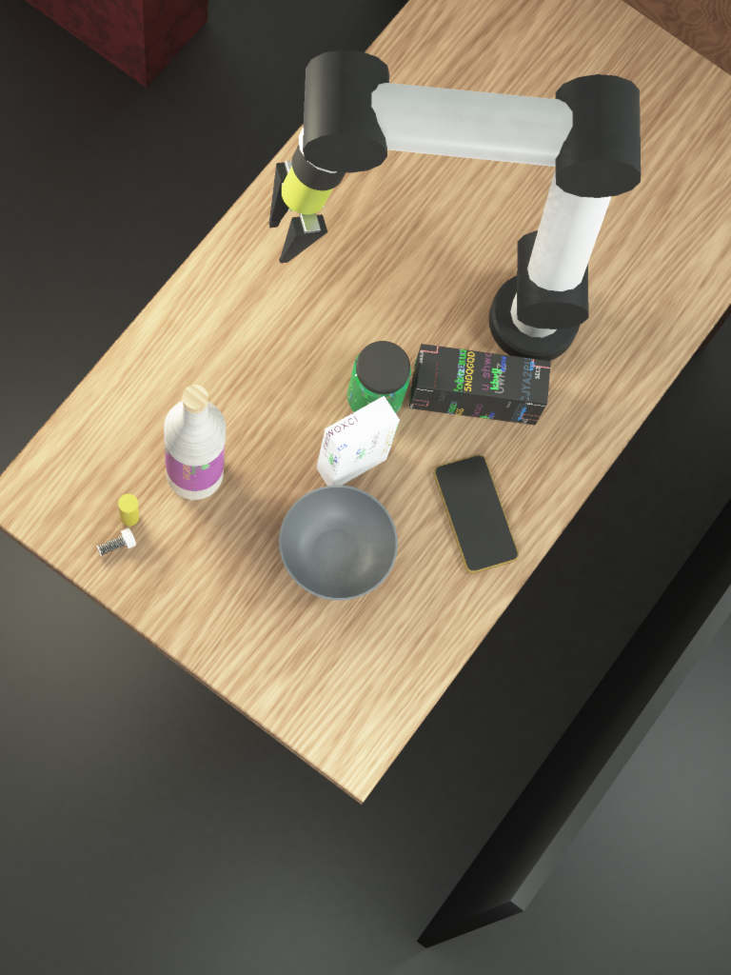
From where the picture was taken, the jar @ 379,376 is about 2.37 m away.
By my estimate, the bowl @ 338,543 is 2.42 m from the camera.
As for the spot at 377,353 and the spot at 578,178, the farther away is the spot at 377,353.
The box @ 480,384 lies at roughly 2.41 m from the camera.
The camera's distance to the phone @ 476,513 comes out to 2.45 m.
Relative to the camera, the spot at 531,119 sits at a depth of 1.99 m.
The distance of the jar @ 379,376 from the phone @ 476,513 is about 0.23 m.
